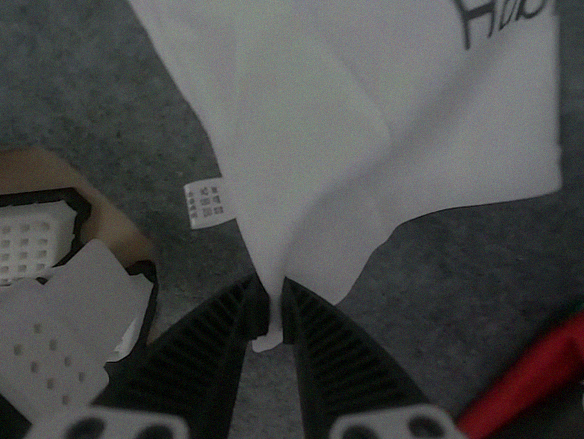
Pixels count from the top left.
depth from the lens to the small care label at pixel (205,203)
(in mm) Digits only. 206
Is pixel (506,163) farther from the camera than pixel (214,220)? No
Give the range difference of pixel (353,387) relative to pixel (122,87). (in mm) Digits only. -99
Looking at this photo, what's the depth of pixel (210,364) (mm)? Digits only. 94
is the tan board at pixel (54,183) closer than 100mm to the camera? No
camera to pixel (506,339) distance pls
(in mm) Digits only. 222
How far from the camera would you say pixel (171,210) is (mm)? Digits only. 211
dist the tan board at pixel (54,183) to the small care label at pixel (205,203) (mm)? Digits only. 80
